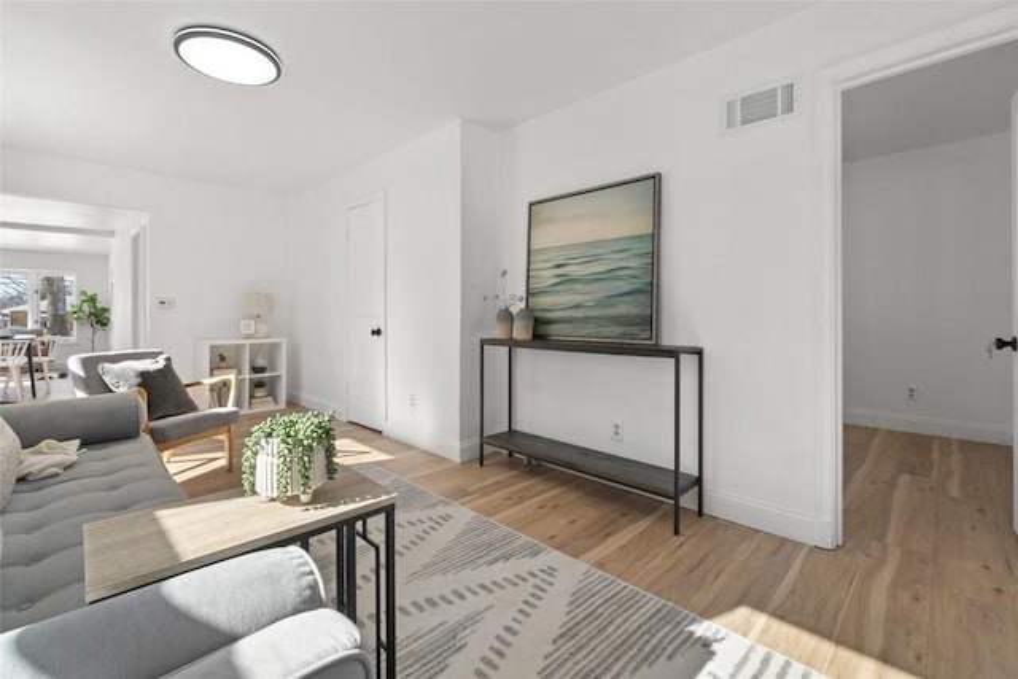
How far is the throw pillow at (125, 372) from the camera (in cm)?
285.9
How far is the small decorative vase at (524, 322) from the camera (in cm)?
316.6
